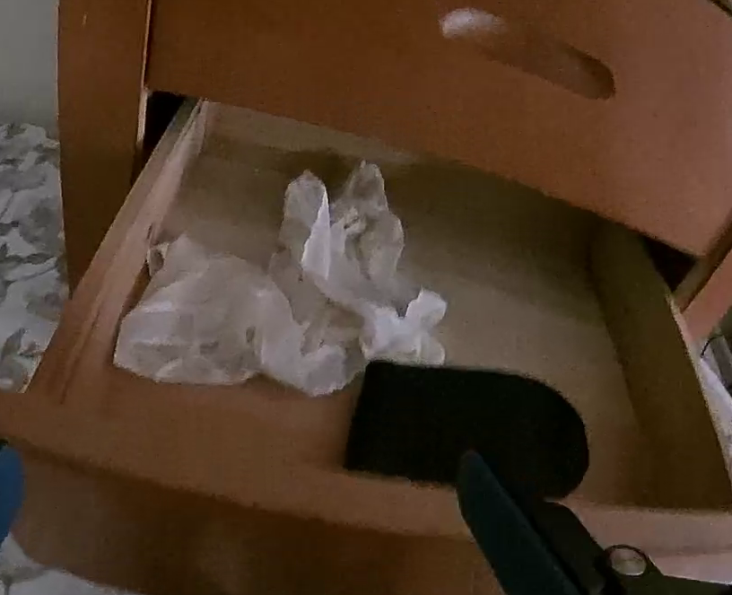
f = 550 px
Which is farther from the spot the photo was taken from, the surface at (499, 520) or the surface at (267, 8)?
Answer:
The surface at (267, 8).
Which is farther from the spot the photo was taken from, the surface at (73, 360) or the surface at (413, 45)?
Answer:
The surface at (413, 45).
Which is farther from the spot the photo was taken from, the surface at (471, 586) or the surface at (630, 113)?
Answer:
The surface at (630, 113).
